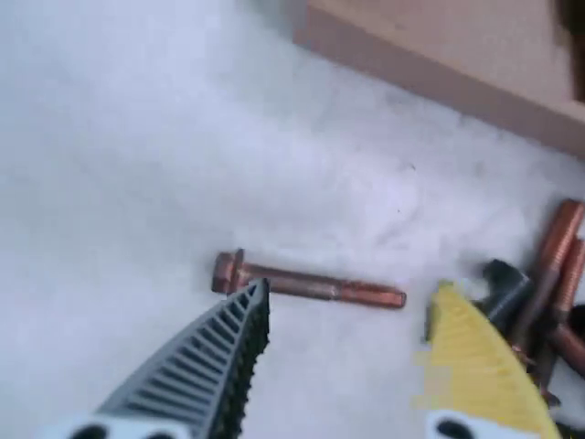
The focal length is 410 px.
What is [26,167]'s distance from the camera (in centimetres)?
15.2

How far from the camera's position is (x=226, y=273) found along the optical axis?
156 millimetres

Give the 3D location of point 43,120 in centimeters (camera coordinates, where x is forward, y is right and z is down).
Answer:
(15.2, -9.2, -3.7)

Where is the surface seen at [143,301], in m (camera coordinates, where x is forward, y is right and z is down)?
(0.160, -0.058, 0.031)

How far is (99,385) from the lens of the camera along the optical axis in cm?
15.9

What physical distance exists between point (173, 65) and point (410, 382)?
0.160 metres

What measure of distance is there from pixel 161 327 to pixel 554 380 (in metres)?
0.171

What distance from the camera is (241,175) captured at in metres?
0.162

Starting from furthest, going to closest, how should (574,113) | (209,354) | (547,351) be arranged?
1. (547,351)
2. (574,113)
3. (209,354)

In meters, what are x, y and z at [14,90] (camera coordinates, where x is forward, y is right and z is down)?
(0.150, -0.101, -0.047)

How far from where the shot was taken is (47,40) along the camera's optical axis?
0.493ft

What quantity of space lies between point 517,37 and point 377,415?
164 millimetres

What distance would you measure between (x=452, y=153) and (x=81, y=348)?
16.7cm

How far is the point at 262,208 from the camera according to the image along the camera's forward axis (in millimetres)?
164

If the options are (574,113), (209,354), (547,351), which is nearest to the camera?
(209,354)

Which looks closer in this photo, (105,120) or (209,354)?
(209,354)

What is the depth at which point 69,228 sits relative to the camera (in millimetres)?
155

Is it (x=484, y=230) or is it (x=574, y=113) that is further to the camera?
(x=484, y=230)

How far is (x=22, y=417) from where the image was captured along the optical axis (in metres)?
0.156

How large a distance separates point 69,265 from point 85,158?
0.040 metres

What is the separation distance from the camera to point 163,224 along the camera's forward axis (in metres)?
0.159
